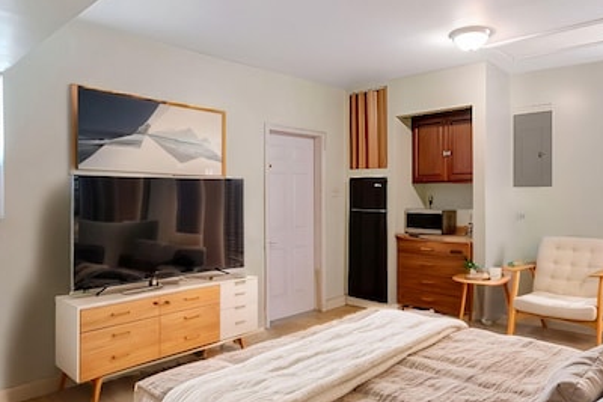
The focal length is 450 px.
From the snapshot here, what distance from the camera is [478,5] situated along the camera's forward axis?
2.77 m

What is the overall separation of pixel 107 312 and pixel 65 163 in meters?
1.09

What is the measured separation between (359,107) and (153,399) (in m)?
3.94

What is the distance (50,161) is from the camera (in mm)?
3285

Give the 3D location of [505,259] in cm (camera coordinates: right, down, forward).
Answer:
(206, 59, 432)

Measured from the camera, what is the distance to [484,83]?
4.06 m

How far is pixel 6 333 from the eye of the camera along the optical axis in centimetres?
314

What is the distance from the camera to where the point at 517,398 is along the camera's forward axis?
163 cm

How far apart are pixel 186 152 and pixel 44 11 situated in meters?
1.84

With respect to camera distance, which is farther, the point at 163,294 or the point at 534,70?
the point at 534,70

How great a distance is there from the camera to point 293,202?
4937 millimetres

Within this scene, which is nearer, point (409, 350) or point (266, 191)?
point (409, 350)

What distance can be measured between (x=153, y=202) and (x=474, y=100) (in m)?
2.97

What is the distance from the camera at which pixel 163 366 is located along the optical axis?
366 cm

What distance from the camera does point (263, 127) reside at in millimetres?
4443

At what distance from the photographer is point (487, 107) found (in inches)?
161

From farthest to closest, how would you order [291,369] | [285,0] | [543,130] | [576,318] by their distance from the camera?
1. [543,130]
2. [576,318]
3. [285,0]
4. [291,369]

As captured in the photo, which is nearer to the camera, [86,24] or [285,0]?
[285,0]

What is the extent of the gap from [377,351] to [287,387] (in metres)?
0.50

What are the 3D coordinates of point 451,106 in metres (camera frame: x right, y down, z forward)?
(1.49, -0.94, 4.29)

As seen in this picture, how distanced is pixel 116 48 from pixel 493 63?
10.7 ft

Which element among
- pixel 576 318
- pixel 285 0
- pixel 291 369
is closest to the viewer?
pixel 291 369

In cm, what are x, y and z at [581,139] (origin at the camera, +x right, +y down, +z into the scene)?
(267, -59, 401)
